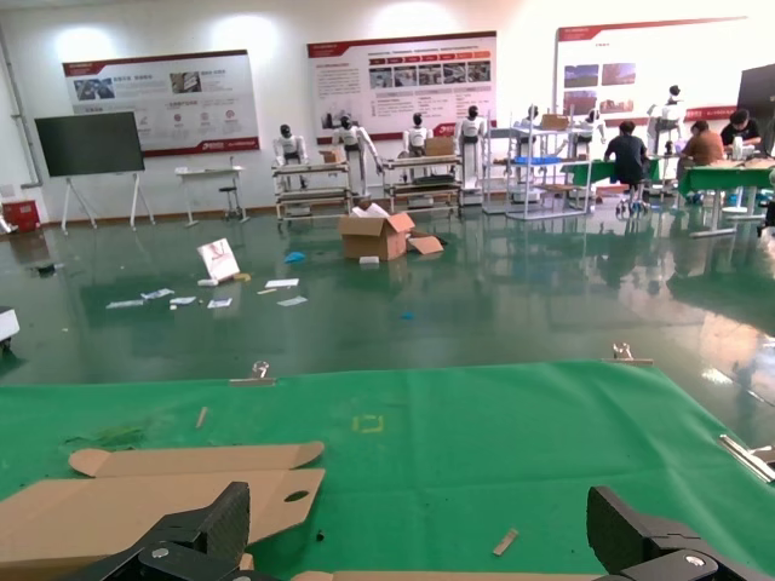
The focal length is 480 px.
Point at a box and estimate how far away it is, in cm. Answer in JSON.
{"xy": [367, 236], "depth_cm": 440.9}
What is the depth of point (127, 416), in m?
0.679
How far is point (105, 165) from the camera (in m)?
6.144
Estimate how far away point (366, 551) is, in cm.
43.0
